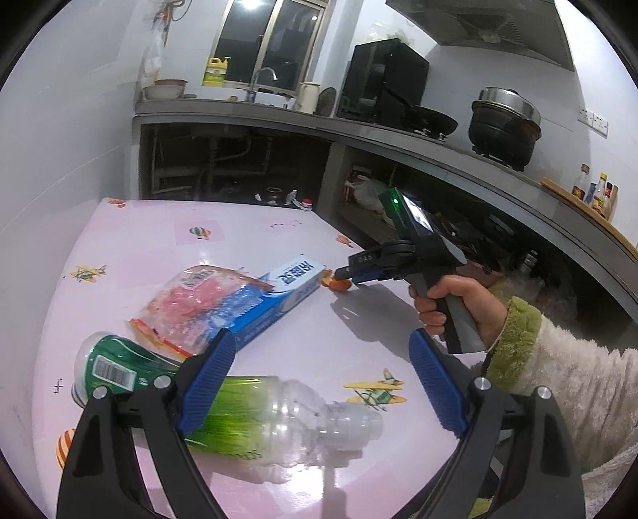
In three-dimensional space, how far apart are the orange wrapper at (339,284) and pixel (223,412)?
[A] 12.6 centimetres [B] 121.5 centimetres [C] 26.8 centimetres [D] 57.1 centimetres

C

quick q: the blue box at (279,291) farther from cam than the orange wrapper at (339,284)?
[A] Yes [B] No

B

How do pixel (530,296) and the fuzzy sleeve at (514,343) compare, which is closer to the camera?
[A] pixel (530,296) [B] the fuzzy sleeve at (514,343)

B

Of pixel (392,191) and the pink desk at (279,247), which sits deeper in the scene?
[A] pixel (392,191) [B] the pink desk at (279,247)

B

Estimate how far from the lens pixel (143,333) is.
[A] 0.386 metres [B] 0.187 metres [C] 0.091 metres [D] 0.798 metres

B

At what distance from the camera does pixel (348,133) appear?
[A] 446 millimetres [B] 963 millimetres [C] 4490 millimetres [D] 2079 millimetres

B

